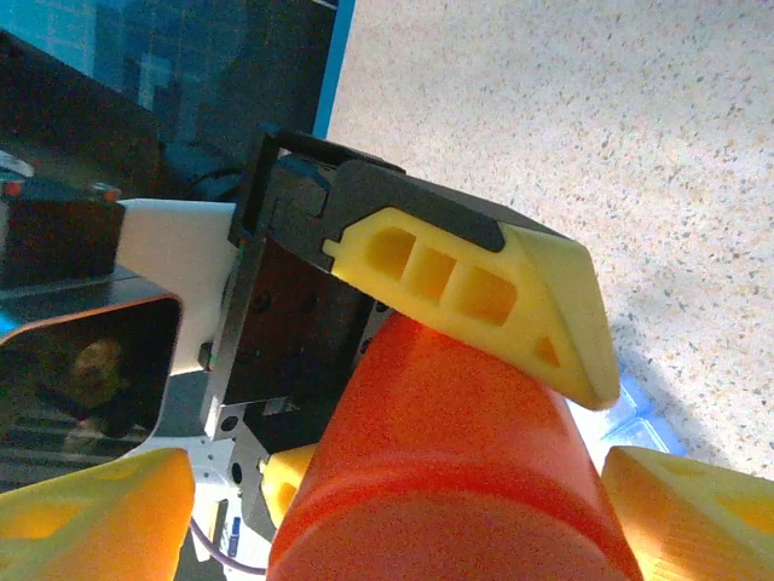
Input: Please report the left/right offset of the orange bottle from the gripper.
Output: Right by 0.6 cm.
